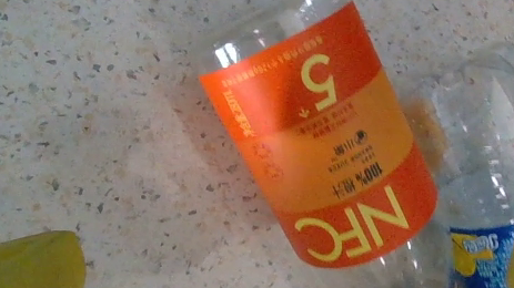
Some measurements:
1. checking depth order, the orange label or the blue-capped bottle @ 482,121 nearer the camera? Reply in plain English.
Checking the orange label against the blue-capped bottle @ 482,121, the one with less depth is the orange label.
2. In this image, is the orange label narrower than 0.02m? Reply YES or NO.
NO.
